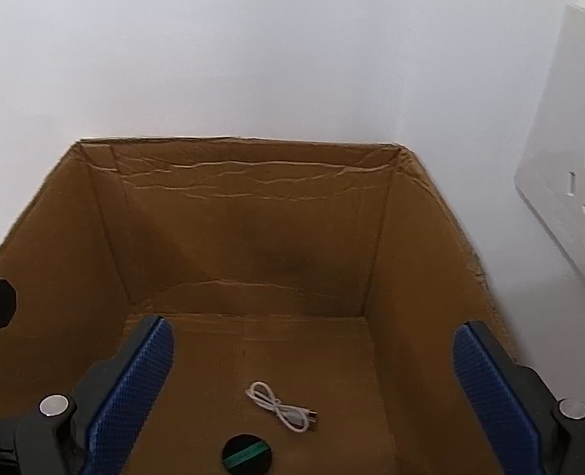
Query: What distance separates the spot at (457, 114) from the camera?
Result: 9.0 inches
Query: The spot at (381, 448) vs the spot at (43, 229), which is nearer the lens?
Result: the spot at (43, 229)
Query: Can you measure the spot at (252, 398) to the spot at (509, 181)?
Result: 11.0 inches
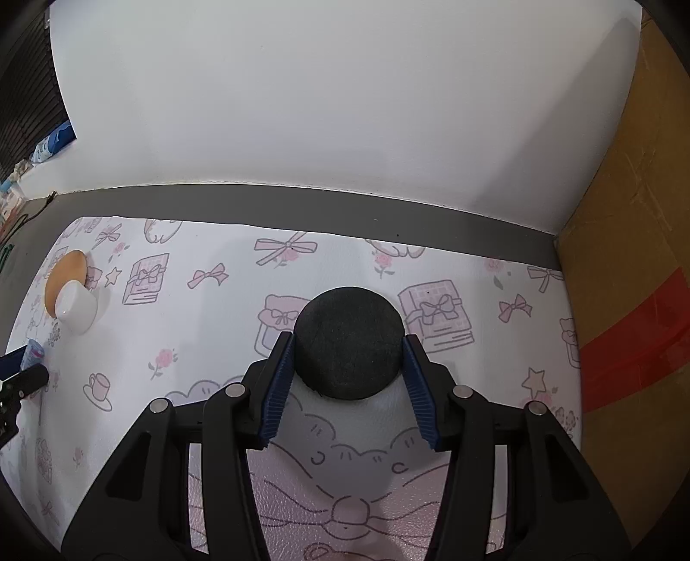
Query: What distance separates the spot at (382, 250) from the camera?
Result: 6.4 inches
Query: Can you measure the spot at (451, 269) to the spot at (416, 142)?
Result: 3.4 inches
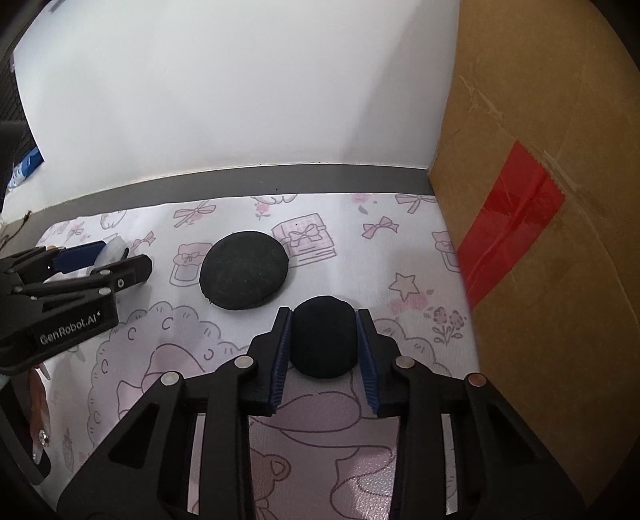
Query: What distance separates the spot at (415, 120) from the camera?
Result: 7.1 inches
Query: Can you measure the spot at (413, 97) to the spot at (137, 169)?
Result: 11.7 inches
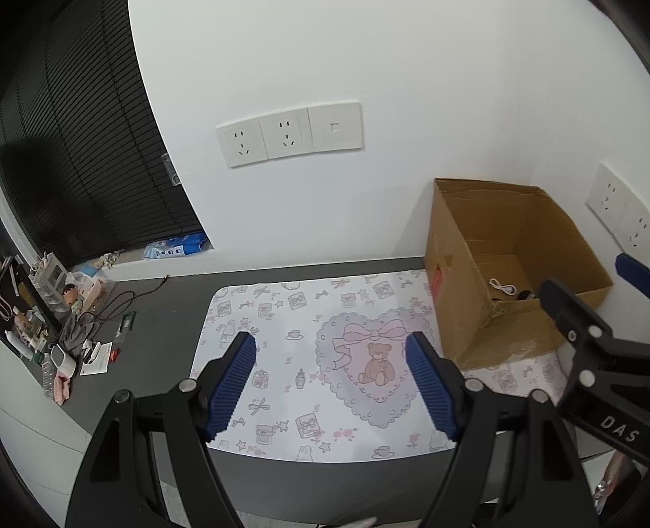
Query: What distance separates the spot at (265, 354) from the camera?
Result: 18.3 inches
Query: Can you measure the spot at (136, 320) to the spot at (396, 472)?
Result: 29.6 inches
